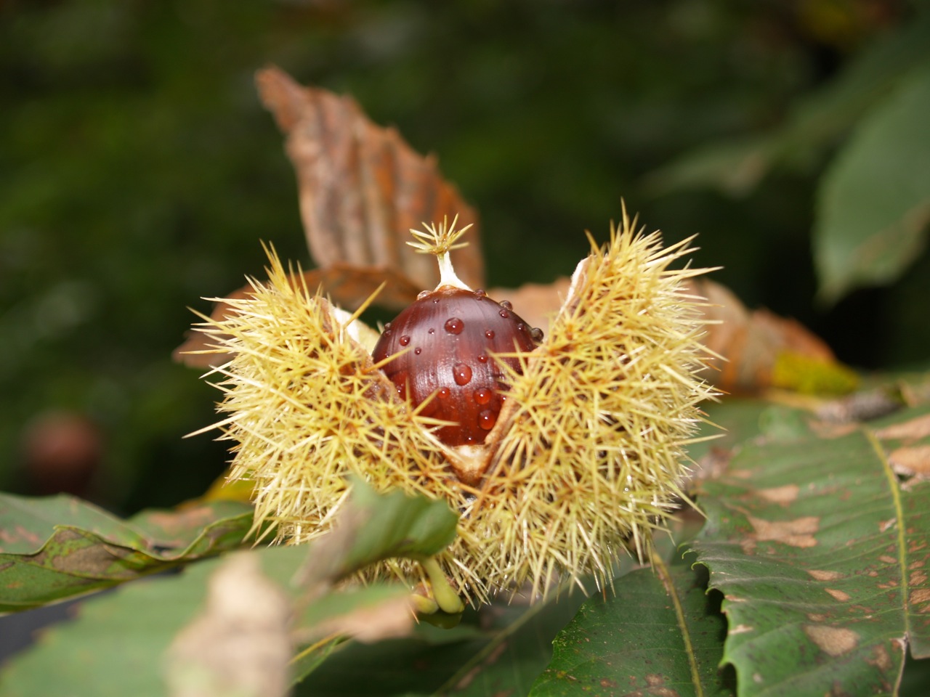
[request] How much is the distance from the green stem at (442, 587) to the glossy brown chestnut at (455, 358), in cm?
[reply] about 3.9 cm
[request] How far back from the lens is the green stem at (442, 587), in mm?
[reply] about 191 mm
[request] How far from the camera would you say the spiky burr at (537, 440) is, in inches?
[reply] about 7.6 in
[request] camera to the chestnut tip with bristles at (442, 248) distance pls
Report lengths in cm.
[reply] about 22.1 cm
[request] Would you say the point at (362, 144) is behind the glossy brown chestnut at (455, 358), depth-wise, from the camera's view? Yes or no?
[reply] yes
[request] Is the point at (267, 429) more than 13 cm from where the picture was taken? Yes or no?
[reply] yes
